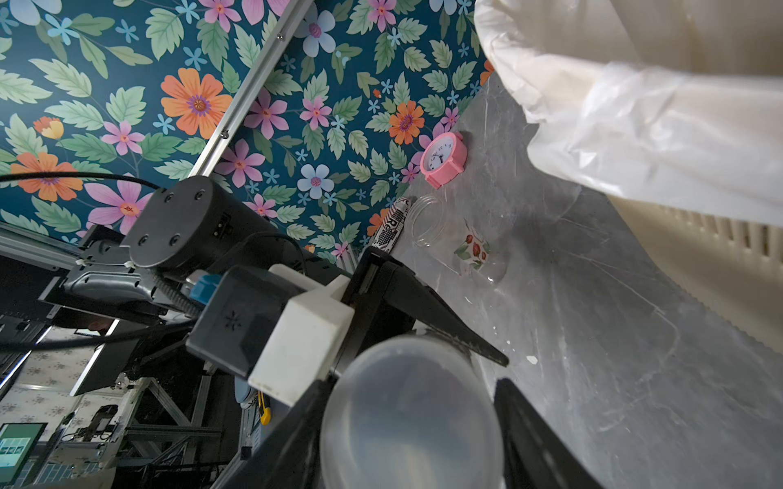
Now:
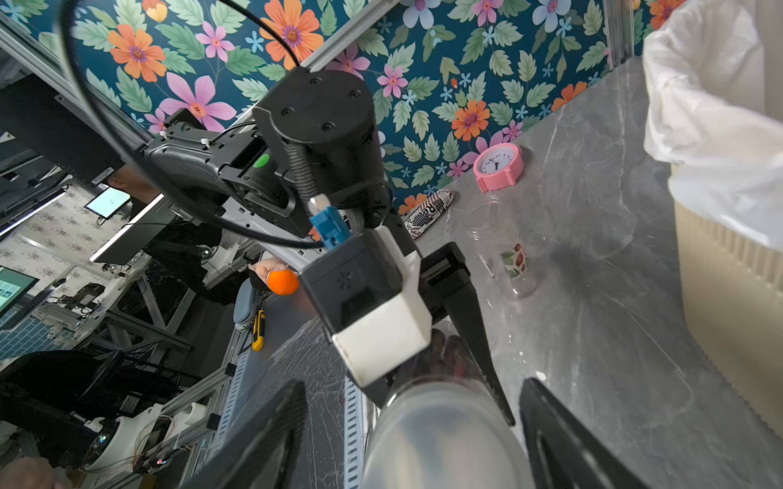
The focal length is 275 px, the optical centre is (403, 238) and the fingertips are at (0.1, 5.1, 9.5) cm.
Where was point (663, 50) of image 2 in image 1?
[487, 12]
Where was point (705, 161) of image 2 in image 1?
[557, 116]
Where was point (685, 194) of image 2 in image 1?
[541, 159]
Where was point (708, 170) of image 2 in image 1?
[557, 126]
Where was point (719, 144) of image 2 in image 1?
[552, 96]
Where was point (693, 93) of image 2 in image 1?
[510, 51]
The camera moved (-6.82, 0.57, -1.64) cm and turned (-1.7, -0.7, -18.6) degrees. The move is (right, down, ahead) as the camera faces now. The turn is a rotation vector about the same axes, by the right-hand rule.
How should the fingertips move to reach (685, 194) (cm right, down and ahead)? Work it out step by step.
In image 1: (541, 159)
Lens distortion: small
Without the rotation = (541, 159) rotated by (1.7, 0.7, 18.6) degrees = (566, 199)
Shift in x = 566 − 685 = -119 px
Pixels from centre = 566 − 403 = 163 px
Depth = (focal length × move right − pixels from centre × move ahead) ÷ shift = (275 × (-6.82) − 163 × (-1.64)) ÷ (-119) = (-1875.5 − (-267.32)) ÷ (-119) = -1608.18 ÷ (-119) = 13.5 cm
Right of the camera ≈ 13.9 cm
Down from the camera ≈ -2.0 cm
From the fingertips = (right, down, depth) − fingertips = (13.9, -2.0, 13.5) − (0.1, 5.1, 9.5) = (13.8, -7.1, 4.0) cm
Between the fingers? no
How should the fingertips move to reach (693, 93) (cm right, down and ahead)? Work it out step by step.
In image 1: (510, 51)
Lens distortion: small
Without the rotation = (510, 51) rotated by (1.7, 0.7, 18.6) degrees = (573, 84)
Shift in x = 573 − 693 = -120 px
Pixels from centre = 573 − 403 = 170 px
Depth = (focal length × move right − pixels from centre × move ahead) ÷ shift = (275 × (-6.82) − 170 × (-1.64)) ÷ (-120) = (-1875.5 − (-278.8)) ÷ (-120) = -1596.7 ÷ (-120) = 13.3 cm
Right of the camera ≈ 14.1 cm
Down from the camera ≈ -6.6 cm
From the fingertips = (right, down, depth) − fingertips = (14.1, -6.6, 13.3) − (0.1, 5.1, 9.5) = (14.0, -11.7, 3.8) cm
Between the fingers? no
